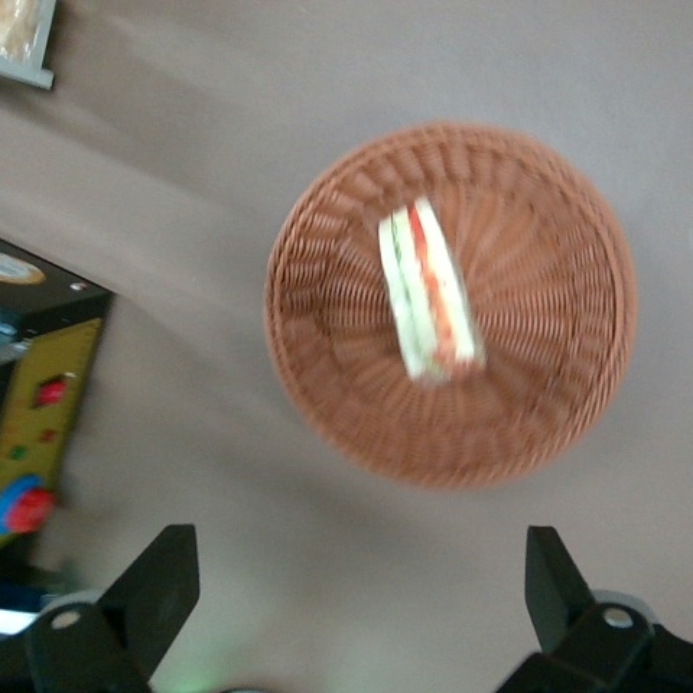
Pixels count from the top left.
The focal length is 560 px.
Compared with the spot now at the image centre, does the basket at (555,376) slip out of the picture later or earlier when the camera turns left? earlier
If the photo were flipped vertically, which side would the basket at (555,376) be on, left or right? right
